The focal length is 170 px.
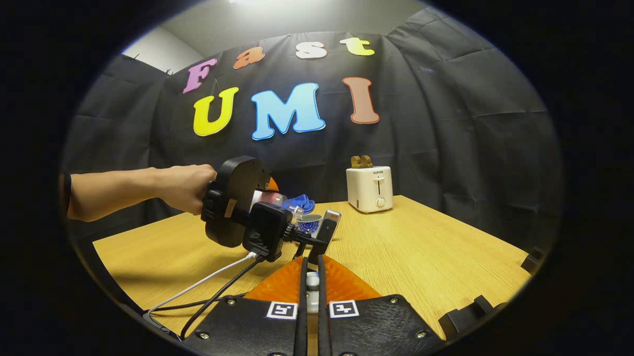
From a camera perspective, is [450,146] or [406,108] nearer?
[450,146]

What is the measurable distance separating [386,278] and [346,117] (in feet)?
1.273

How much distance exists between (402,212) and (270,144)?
0.341m

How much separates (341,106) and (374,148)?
146 millimetres

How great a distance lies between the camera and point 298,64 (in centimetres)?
41.3

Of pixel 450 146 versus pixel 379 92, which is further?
pixel 379 92

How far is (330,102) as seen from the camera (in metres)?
0.393

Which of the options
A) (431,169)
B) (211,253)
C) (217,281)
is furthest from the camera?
(431,169)

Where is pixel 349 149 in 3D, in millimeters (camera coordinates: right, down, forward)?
(78, -77, 392)

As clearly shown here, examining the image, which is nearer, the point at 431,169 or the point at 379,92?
the point at 431,169

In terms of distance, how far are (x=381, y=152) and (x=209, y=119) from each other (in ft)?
1.628

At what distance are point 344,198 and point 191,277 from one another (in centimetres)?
35.6

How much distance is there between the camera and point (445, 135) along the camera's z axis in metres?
0.313

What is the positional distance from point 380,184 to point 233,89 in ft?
1.717

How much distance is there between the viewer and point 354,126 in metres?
0.391

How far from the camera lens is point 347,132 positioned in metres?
0.391

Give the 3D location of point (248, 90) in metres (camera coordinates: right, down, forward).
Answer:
(-0.205, -0.308, 0.415)

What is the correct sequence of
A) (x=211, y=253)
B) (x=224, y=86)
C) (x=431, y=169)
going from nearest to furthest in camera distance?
(x=211, y=253)
(x=431, y=169)
(x=224, y=86)

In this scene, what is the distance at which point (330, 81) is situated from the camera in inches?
15.61

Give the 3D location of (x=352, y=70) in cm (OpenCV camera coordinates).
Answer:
(10.8, -36.7, 39.5)

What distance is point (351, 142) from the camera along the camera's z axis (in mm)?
392

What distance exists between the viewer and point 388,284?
0.098 metres

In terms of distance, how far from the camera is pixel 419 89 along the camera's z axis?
0.363m
